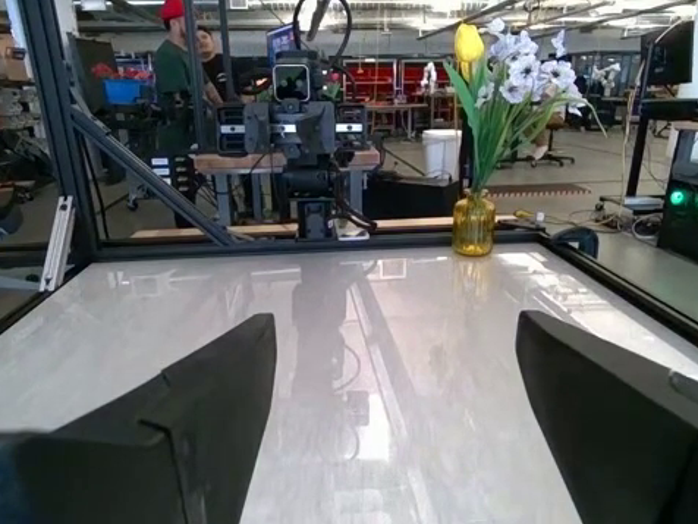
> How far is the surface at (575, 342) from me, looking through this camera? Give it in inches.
3.4 inches
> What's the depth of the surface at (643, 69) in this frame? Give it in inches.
139.0 inches
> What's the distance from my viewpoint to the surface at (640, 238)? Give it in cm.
354.0 centimeters
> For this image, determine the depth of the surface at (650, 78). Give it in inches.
138.7 inches
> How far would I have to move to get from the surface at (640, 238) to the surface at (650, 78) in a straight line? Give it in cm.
119.0 centimeters
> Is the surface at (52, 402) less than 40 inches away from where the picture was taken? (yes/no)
Yes
